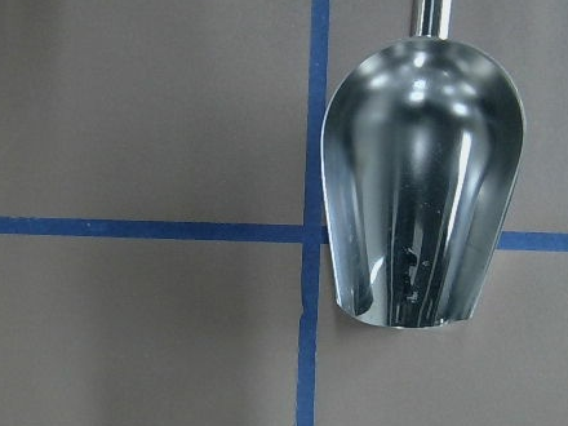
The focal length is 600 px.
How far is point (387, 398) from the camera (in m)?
0.329
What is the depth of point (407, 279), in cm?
30.6
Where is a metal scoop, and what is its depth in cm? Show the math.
Pixel: (422, 134)
Edges: (327, 113), (520, 150)
Size in the image = sqrt((520 - 327)^2 + (150 - 113)^2) = 197 px
Physical size: about 9.5 cm
Distance from the camera = focal length * physical size / size in the image = 600 * 9.5 / 197 = 28.9 cm
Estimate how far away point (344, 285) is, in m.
0.312
